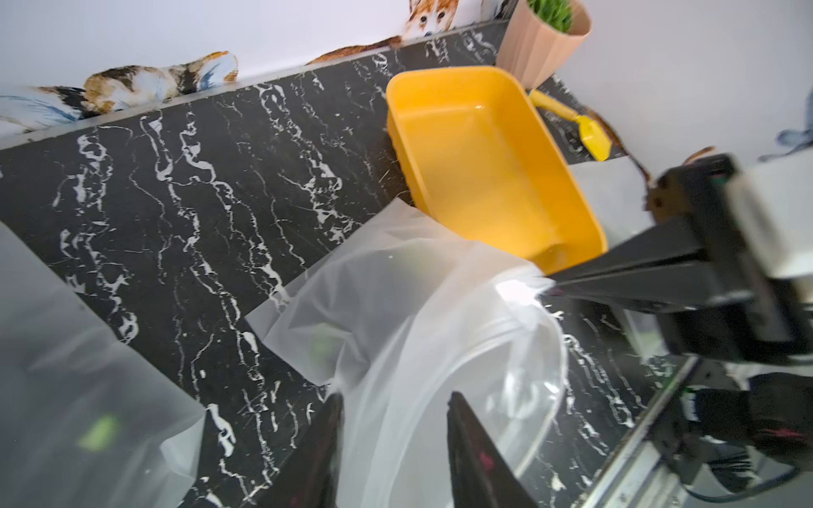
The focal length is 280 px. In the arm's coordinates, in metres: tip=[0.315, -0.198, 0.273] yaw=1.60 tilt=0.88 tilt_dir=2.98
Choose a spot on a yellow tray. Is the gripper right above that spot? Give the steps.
Yellow tray: at (489, 180)
Spot straight below the gripper: (349, 381)
Error right in the image ≈ 0.216 m
Error up in the image ≈ 0.288 m
Image right, in the arm's axes = (cos(yaw), sin(yaw)) = (cos(1.60), sin(1.60)) = (-0.029, 1.000)
Image up, in the arm's axes = (-sin(yaw), cos(yaw)) = (-1.000, -0.029)
Move = error right * image right + error up * image up = 0.216 * (-0.029, 1.000) + 0.288 * (-1.000, -0.029) = (-0.294, 0.208) m
Goal = tip + move = (0.315, -0.198) + (-0.294, 0.208) = (0.021, 0.010) m
Distance to move = sqrt((-0.294)^2 + 0.208^2) = 0.360 m
Lined up (within 0.02 m)? 0.360 >= 0.02, so no
